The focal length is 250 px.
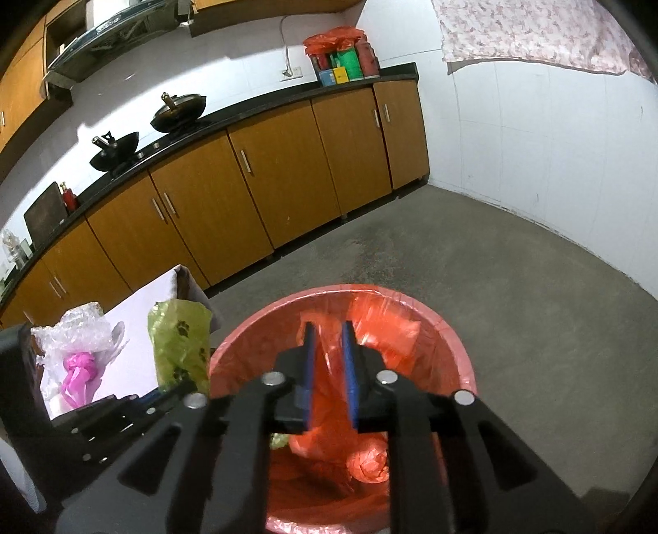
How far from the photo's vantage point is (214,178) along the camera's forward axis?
969 millimetres

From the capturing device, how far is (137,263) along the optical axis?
93.4 centimetres

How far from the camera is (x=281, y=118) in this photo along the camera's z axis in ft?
3.22

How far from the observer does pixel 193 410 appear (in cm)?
5.8

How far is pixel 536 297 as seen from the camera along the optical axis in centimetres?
70.5

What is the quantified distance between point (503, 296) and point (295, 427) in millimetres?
970

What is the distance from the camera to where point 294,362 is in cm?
9.0

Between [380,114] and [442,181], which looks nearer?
[380,114]

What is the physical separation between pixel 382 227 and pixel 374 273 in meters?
0.36

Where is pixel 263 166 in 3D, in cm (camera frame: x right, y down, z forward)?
(-29.0, -46.3, 105.5)

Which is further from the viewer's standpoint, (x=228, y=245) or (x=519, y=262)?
(x=228, y=245)

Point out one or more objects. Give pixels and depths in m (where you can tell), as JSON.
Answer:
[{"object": "pink plastic bag", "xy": [79, 369]}, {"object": "bin", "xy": [455, 348], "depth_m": 0.203}]

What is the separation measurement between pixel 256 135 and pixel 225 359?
3.305 feet

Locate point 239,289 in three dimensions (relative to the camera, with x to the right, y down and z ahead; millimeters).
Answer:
(-443, 108, 1213)

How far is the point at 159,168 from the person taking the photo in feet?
2.71

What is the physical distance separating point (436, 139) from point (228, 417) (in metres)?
1.70

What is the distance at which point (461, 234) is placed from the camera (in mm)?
1105

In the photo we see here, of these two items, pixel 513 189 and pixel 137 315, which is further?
pixel 513 189
